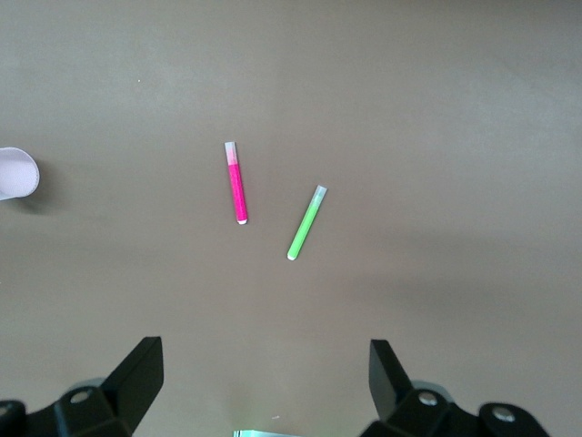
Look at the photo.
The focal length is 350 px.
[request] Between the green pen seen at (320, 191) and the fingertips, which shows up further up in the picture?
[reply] In the picture, the green pen seen at (320, 191) appears further up.
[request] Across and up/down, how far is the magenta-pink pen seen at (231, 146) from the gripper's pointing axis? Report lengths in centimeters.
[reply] It's 8.3 centimeters to the left and 13.0 centimeters up.
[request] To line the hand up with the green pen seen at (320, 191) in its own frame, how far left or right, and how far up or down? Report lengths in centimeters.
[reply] The sideways and vertical offset from the gripper's axis to the green pen seen at (320, 191) is 5.9 centimeters to the right and 5.8 centimeters up.
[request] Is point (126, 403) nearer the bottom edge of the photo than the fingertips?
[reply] Yes.
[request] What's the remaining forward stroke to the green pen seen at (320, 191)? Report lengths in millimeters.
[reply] It's 413 millimeters.
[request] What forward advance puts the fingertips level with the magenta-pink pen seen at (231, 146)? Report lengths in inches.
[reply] Estimated 16.2 inches.
